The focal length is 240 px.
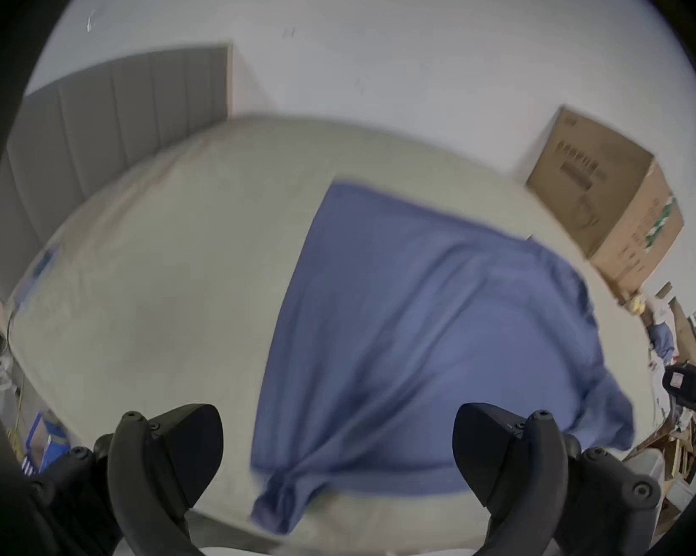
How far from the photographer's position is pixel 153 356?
0.574 ft

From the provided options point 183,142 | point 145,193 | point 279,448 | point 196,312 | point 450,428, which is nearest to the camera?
point 279,448

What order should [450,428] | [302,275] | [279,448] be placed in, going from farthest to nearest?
[302,275], [450,428], [279,448]

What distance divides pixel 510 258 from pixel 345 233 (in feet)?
0.99

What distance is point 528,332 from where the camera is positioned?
275 millimetres

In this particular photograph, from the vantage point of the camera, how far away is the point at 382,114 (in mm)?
893

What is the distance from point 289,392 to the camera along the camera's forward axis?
184 millimetres

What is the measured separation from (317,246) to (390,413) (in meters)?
0.22

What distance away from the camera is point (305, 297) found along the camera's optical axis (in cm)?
25.7

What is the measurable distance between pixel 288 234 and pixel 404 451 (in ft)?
0.96

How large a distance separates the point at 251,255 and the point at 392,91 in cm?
98.5

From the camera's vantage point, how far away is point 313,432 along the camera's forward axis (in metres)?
0.17

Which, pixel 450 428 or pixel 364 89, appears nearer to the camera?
pixel 450 428

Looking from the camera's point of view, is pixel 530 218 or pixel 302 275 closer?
pixel 302 275

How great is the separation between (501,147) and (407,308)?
1.14 metres

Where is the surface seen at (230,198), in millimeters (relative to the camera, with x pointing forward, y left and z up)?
(362, 198, 138)

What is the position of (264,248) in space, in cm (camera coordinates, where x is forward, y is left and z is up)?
(29.7, 10.7, 3.9)

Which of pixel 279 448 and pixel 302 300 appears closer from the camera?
pixel 279 448

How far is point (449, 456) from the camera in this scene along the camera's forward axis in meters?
0.16

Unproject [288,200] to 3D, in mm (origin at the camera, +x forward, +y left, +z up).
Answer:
(379, 99, 130)

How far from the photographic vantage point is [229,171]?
1.408 feet

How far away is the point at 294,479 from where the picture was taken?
13.4 centimetres

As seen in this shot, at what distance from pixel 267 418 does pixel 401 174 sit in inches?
22.17
